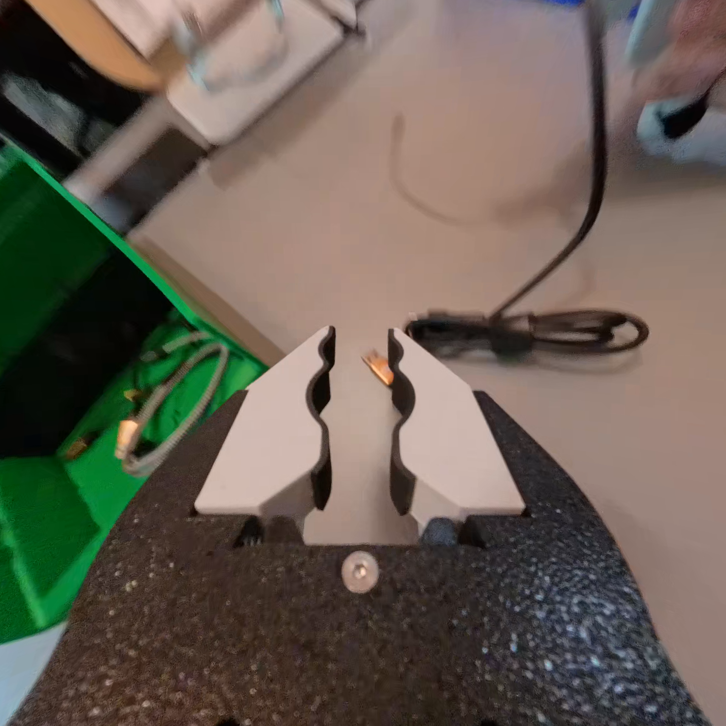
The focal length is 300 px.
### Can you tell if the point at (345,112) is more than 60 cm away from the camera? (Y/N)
N

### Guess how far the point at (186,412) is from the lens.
The depth is 25.2 cm.

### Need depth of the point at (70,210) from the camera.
Roughly 29.4 cm.

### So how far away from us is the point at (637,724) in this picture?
Roughly 3.6 cm.

